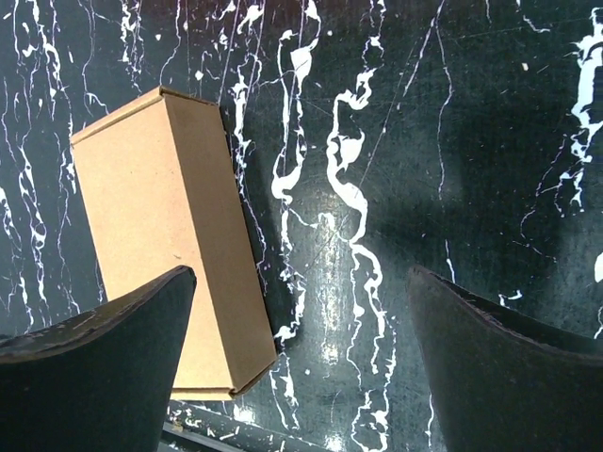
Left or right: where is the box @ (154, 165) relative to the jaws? Left.
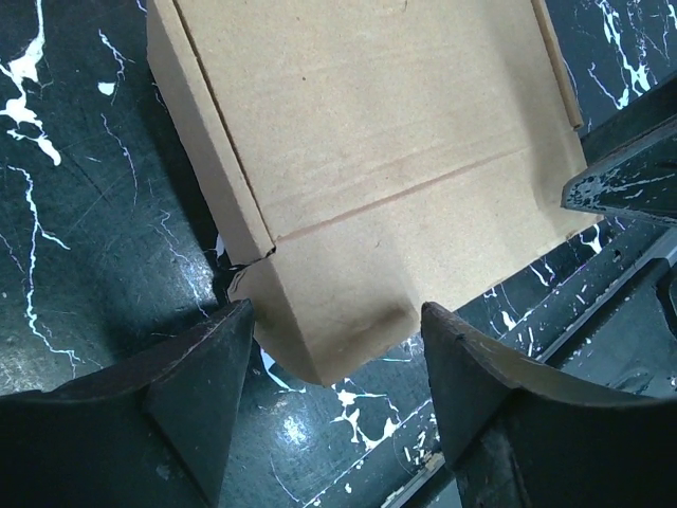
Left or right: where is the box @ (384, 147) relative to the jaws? Right.
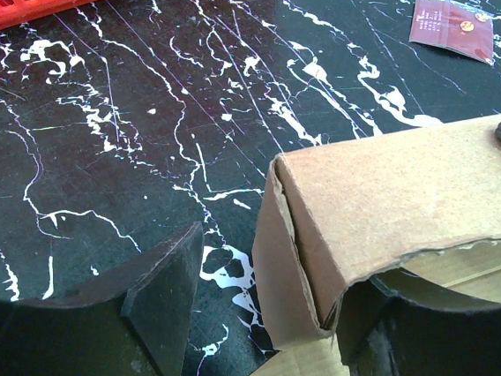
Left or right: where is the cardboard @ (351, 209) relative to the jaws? Right.
